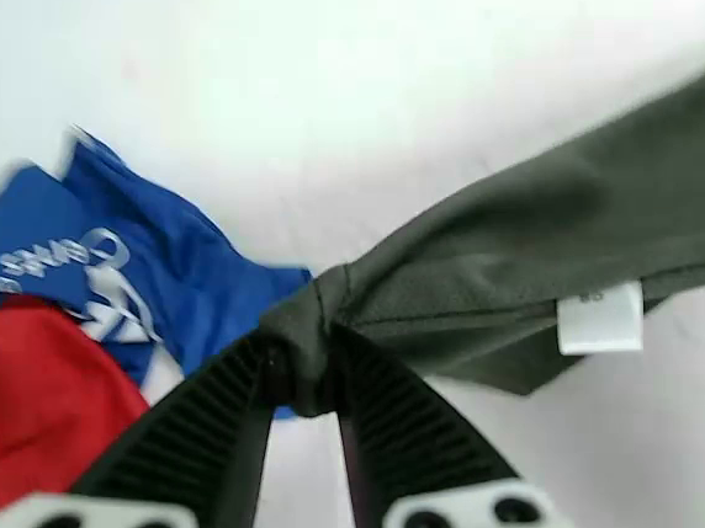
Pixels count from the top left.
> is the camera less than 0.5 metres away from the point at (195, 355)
Yes.
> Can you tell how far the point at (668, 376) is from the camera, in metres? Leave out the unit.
0.290
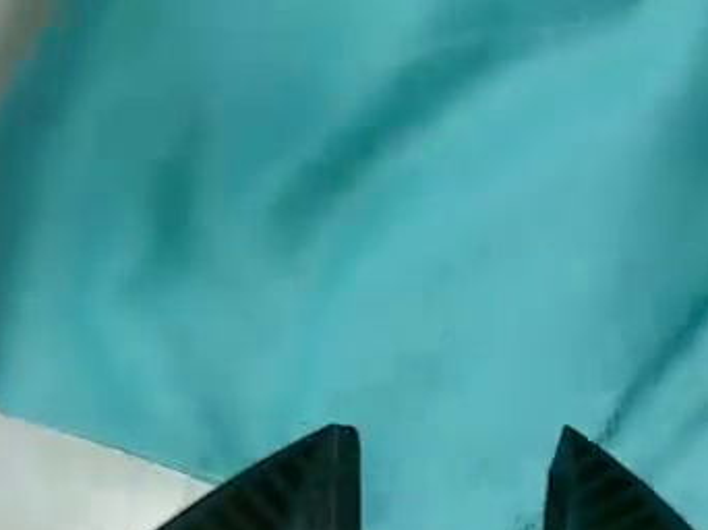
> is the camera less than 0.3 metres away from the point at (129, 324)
Yes.
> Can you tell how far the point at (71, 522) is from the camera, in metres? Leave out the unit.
0.212
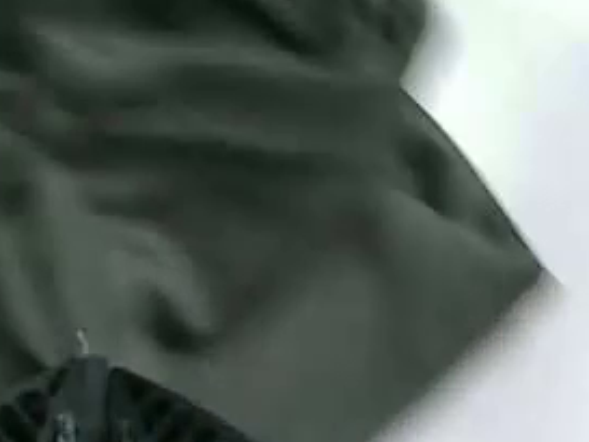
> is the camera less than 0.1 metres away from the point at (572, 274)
No.
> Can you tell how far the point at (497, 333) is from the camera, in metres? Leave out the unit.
0.213
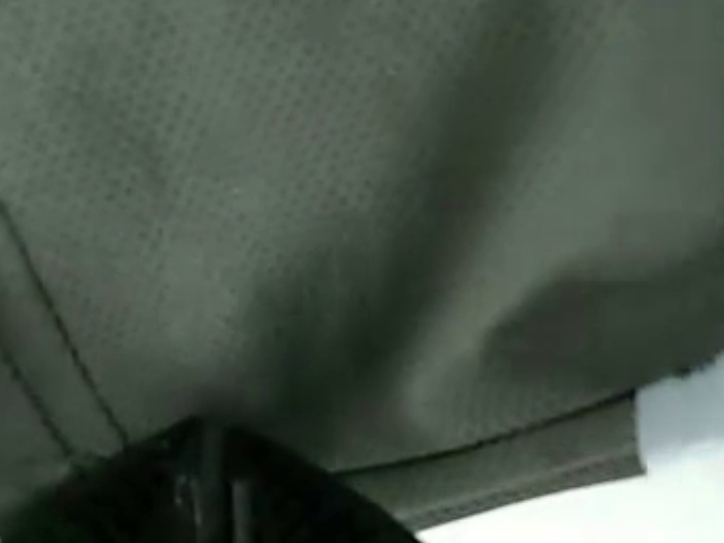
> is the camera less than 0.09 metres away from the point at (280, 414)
No.
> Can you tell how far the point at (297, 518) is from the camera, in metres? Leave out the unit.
0.112
